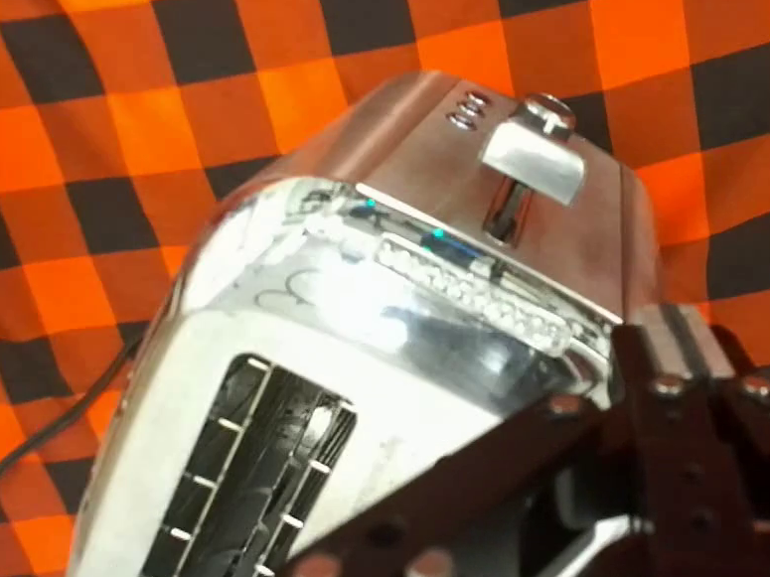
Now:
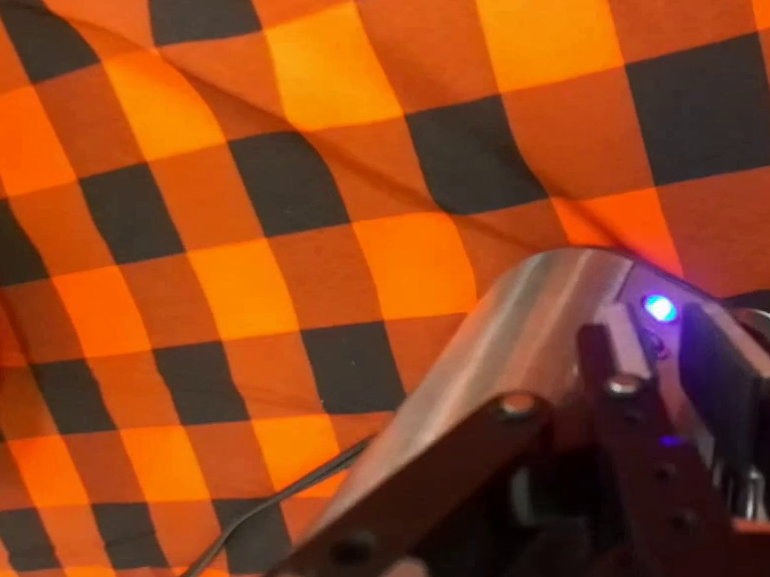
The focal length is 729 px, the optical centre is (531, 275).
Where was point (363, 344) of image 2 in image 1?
hidden
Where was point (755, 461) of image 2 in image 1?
on the gripper
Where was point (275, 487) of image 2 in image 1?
hidden
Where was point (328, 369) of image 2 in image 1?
hidden
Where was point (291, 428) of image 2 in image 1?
hidden
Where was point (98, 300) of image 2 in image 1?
[27, 147]
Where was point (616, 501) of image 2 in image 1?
on the gripper
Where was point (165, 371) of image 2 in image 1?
[92, 215]
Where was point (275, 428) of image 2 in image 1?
hidden
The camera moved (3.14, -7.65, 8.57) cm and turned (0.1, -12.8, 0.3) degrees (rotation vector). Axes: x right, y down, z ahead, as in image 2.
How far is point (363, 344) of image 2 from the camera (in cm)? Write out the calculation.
Match in image 1: hidden, so can't triangulate
Depth by eye ~ 31.0 cm
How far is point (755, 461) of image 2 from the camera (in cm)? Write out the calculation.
Match in image 1: it moves with the camera, so can't triangulate
Depth by eye ~ 13.9 cm
